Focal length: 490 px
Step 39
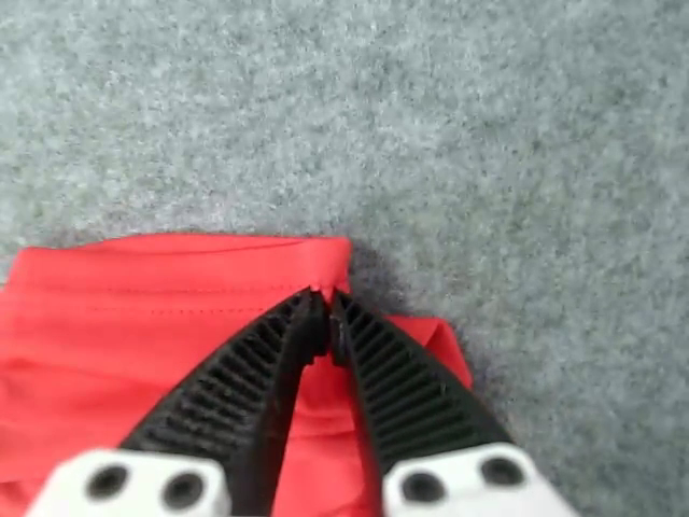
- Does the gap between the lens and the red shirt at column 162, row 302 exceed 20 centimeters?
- No
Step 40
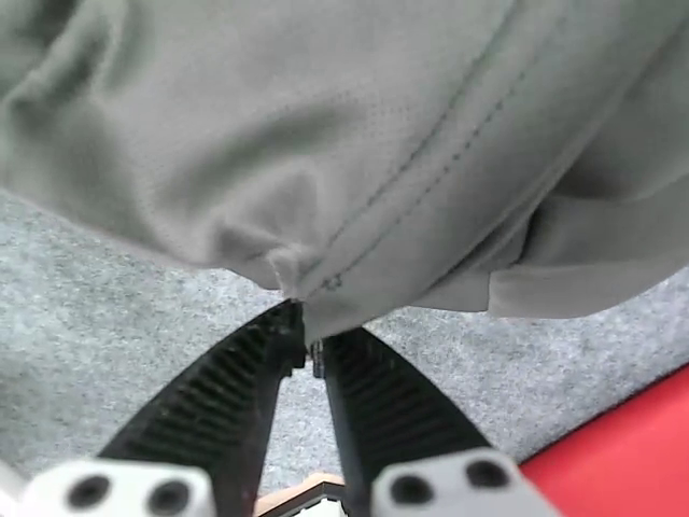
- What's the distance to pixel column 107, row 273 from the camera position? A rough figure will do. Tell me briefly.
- Its depth is about 18 centimeters.
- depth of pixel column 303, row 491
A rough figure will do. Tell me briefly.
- Around 25 centimeters.
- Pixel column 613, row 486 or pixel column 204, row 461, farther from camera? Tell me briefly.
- Pixel column 613, row 486 is further away.
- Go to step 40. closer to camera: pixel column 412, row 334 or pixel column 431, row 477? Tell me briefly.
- Pixel column 431, row 477 is closest.
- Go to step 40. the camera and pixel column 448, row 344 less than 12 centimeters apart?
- No
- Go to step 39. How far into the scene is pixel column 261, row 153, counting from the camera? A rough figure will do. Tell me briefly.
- It's 14 centimeters away.
